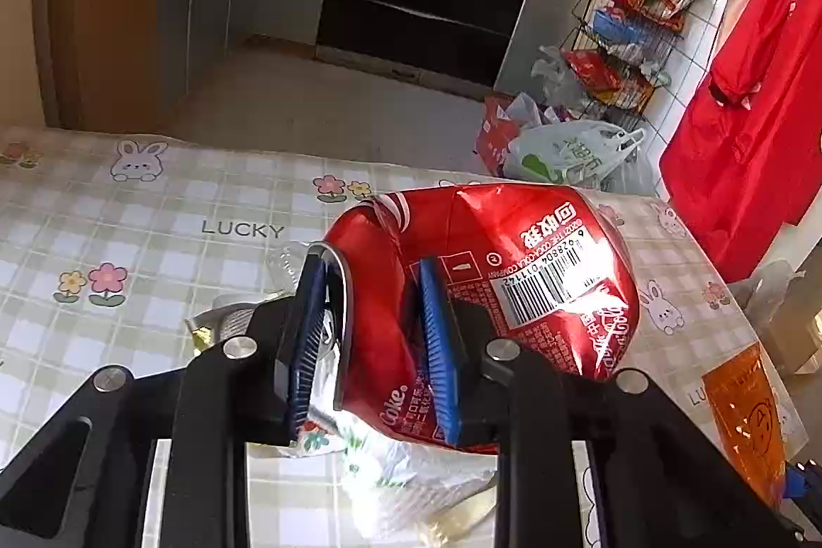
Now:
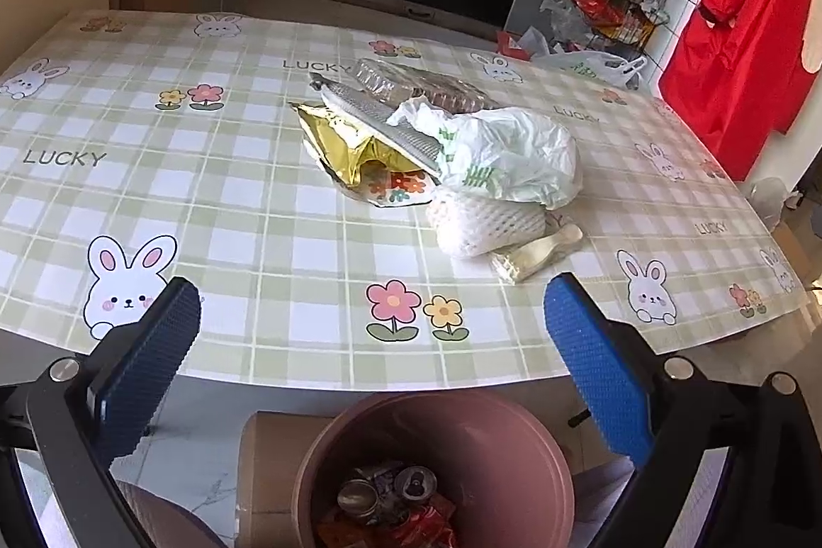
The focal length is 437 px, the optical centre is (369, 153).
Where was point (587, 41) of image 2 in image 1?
[582, 108]
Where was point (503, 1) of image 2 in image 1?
[493, 58]
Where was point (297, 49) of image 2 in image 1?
[223, 201]
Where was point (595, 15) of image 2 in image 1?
[591, 79]
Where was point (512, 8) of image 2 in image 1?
[502, 67]
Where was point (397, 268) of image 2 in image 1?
[305, 536]
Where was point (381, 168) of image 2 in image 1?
hidden
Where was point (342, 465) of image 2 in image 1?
out of view
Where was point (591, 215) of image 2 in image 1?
hidden
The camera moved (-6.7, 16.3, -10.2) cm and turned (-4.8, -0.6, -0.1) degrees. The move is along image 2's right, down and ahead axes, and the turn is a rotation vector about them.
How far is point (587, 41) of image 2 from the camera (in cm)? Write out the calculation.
In image 1: (582, 108)
Lens distortion: too large to triangulate
Depth ≈ 159.5 cm
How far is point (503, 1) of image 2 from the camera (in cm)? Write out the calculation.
In image 1: (493, 58)
Lens distortion: too large to triangulate
Depth ≈ 210.4 cm
